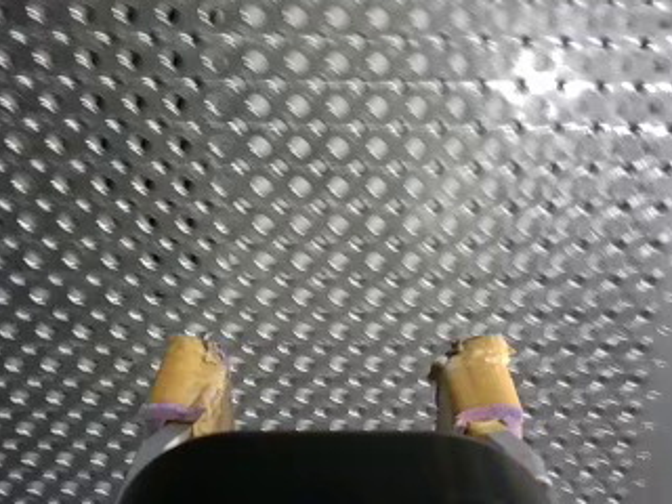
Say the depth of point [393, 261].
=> 13.3 in.
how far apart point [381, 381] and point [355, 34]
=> 7.3 in.
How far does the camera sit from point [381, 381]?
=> 14.1 in.
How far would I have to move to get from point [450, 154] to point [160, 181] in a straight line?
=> 5.8 in.
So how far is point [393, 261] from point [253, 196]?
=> 3.2 in.
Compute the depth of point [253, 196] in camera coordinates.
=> 12.9 in.
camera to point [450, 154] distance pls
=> 12.8 in.
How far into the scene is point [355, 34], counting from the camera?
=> 12.1 in.
